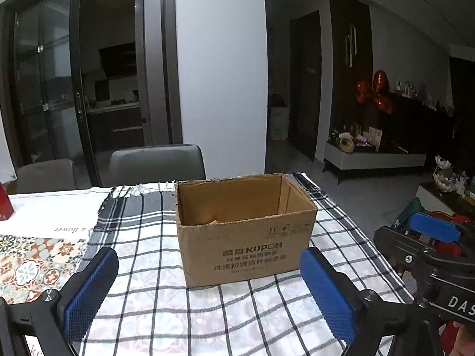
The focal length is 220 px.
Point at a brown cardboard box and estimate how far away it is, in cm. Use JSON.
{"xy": [246, 227], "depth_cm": 32.7}
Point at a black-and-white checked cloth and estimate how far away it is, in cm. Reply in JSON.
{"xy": [252, 344], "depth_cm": 27.7}
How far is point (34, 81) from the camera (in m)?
1.221
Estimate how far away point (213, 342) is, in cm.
28.6
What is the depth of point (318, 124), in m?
2.599
